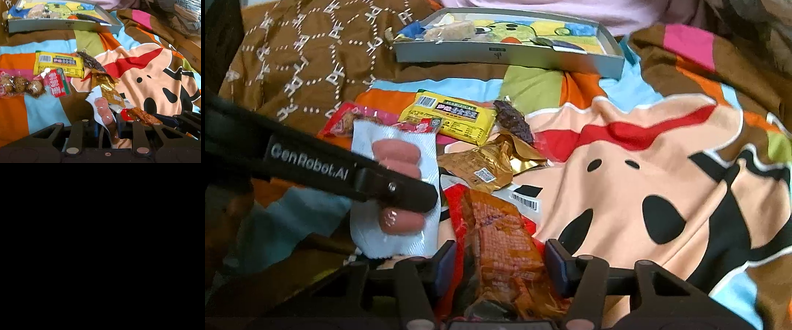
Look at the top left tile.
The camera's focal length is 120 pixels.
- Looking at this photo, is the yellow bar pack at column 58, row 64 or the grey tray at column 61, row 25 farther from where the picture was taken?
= grey tray
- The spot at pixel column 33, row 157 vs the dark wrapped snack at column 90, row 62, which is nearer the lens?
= spot at pixel column 33, row 157
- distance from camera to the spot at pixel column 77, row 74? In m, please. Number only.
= 0.246
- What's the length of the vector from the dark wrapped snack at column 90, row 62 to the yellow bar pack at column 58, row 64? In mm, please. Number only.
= 74
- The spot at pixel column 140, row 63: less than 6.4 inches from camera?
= No.
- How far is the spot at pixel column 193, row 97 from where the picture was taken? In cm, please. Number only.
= 22.8
